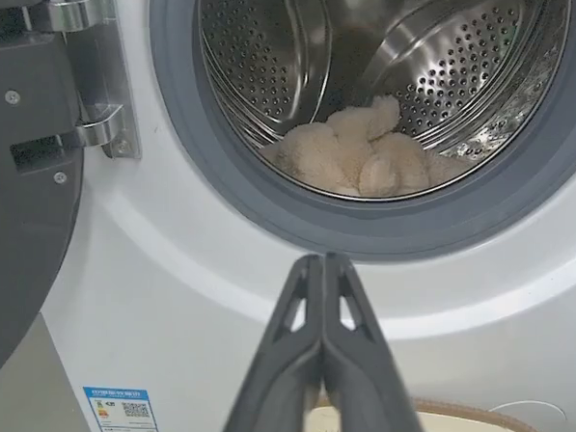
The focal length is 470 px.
In terms of distance to the camera, between the spot at pixel column 324, row 19 and the spot at pixel column 189, row 416 the larger belongs to the spot at pixel column 324, row 19.
The distance from the camera to the spot at pixel column 148, row 334 is 0.462 m.
The camera is separated from the spot at pixel column 212, row 283 by 0.435 m.
The image puts the spot at pixel column 462, row 353 at a depth of 0.445 m.
In this image, the spot at pixel column 480, row 41 is behind the spot at pixel column 54, row 176 by roughly 0.342 m.
